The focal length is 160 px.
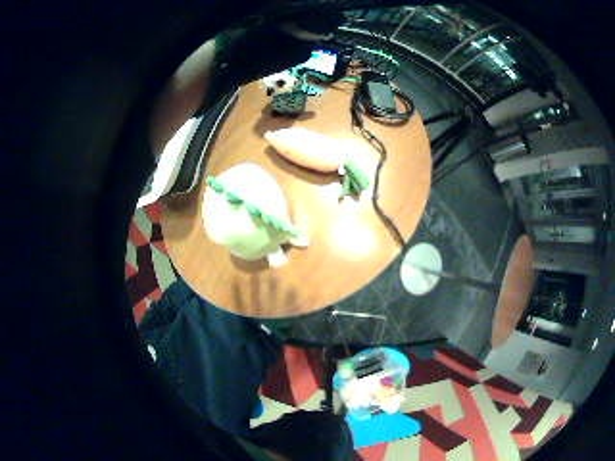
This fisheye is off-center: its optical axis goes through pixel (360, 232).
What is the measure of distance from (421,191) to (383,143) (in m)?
0.140

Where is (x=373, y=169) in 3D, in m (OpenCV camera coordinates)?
(0.027, -0.128, 0.307)

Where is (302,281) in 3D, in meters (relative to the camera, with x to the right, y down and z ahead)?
(-0.103, 0.087, 0.259)

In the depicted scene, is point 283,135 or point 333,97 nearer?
point 283,135

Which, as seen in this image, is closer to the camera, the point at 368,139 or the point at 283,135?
the point at 283,135

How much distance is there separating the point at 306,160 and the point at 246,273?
22.5cm

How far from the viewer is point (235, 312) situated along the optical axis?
0.216 meters

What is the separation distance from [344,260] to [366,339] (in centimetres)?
128.9

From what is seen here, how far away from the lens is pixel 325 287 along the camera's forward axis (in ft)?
0.885

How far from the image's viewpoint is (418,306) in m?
1.315

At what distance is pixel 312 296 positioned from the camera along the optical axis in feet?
0.859

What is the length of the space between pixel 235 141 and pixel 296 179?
18.7 centimetres

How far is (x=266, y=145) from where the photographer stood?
248 mm

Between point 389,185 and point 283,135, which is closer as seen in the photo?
point 283,135

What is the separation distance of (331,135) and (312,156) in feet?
0.362

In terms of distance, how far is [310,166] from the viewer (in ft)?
0.775

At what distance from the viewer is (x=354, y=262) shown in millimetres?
287

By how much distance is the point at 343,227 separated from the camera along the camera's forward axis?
0.934 ft

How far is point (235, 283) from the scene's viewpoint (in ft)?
0.734

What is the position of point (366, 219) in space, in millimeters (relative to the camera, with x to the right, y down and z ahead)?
(10, -24, 298)

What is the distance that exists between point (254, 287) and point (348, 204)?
235 mm
